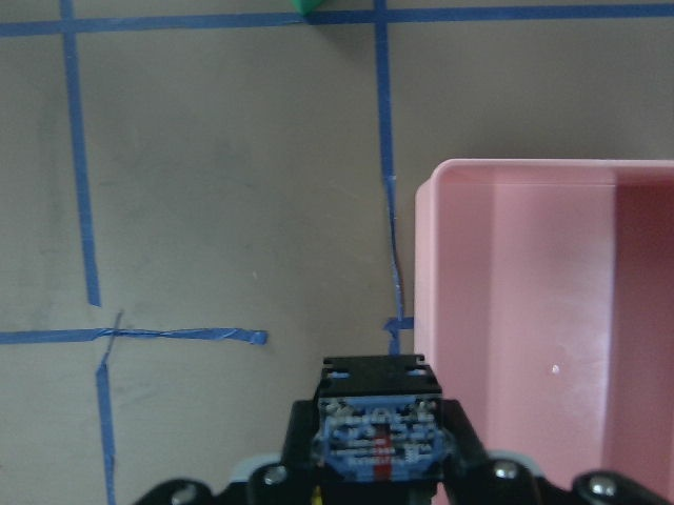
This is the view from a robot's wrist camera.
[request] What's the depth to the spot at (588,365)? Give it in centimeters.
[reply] 40.0 cm
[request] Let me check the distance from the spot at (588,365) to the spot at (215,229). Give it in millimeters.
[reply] 321 mm
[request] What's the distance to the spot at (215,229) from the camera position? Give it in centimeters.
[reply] 38.3 cm
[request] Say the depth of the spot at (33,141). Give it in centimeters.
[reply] 37.2 cm
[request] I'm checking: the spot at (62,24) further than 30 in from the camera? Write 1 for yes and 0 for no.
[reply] 0
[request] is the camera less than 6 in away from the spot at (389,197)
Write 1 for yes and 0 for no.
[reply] 0
